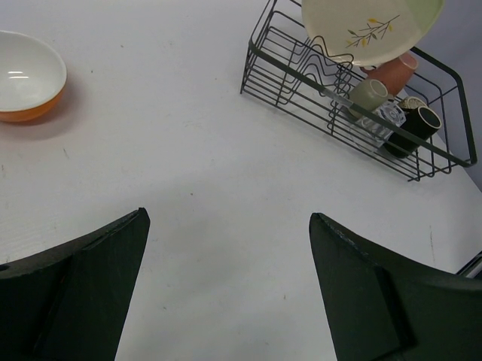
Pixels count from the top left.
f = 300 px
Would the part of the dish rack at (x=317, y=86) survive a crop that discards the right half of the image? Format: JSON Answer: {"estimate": "no"}
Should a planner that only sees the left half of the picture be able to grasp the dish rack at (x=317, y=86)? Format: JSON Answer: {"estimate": "no"}
